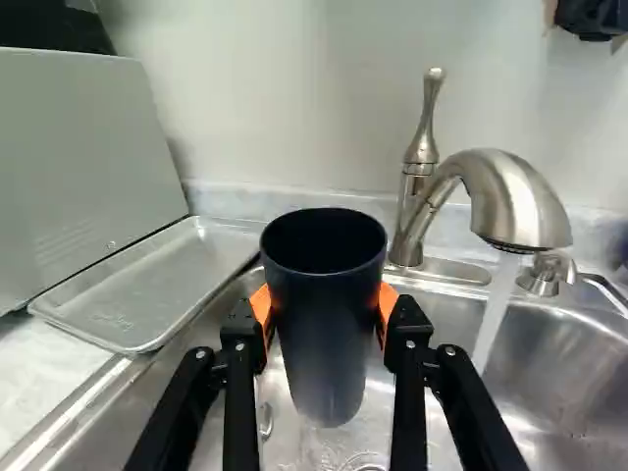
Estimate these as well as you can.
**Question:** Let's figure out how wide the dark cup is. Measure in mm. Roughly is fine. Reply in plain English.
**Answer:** I'd put it at 60mm.

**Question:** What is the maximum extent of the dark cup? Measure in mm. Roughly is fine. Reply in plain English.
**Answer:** Probably 159mm.

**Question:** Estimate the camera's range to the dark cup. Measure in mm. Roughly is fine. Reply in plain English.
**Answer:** About 190mm.

